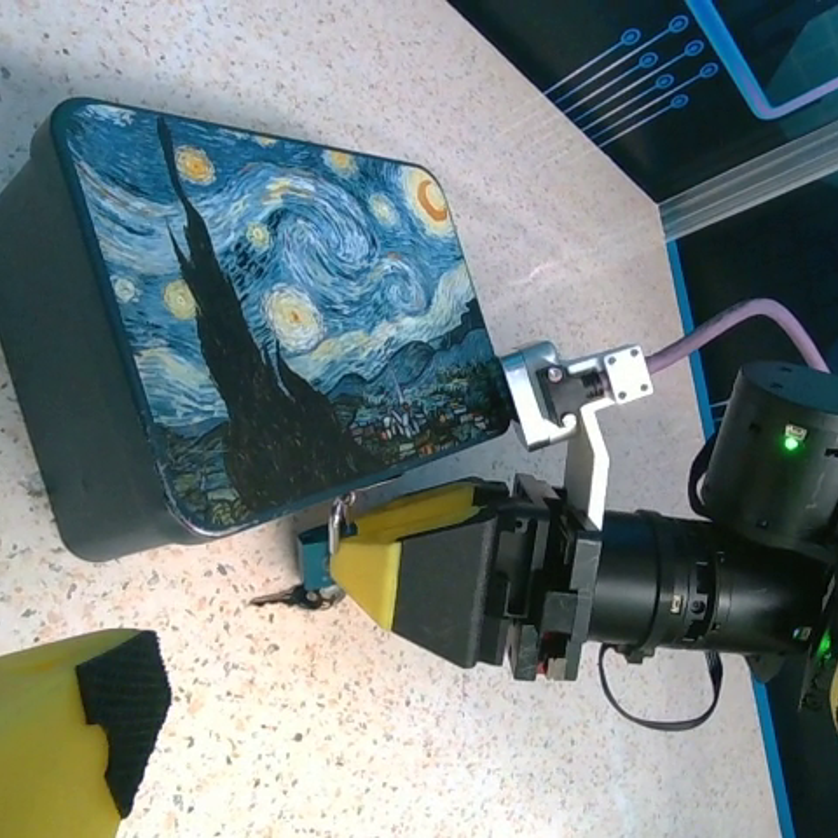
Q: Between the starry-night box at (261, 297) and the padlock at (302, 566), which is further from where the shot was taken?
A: The padlock
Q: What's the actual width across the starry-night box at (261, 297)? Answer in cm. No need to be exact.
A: 13 cm
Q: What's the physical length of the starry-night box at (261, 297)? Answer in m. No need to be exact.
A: 0.18 m
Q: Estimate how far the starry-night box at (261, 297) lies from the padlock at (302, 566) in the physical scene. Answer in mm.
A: 123 mm
